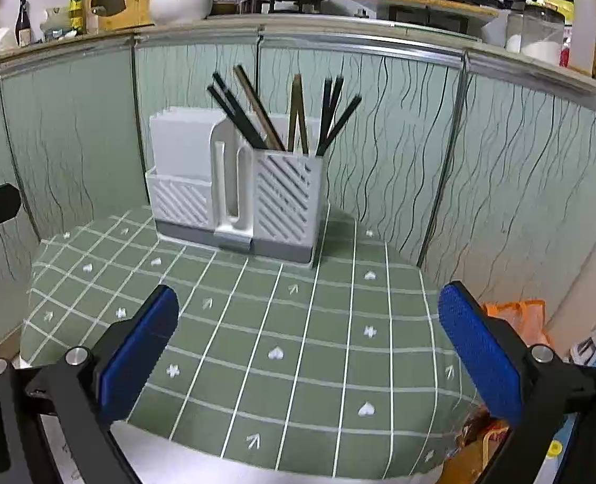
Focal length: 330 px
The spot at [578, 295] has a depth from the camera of 0.57 m.
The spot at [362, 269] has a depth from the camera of 0.45 m.
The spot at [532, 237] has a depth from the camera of 0.59 m.
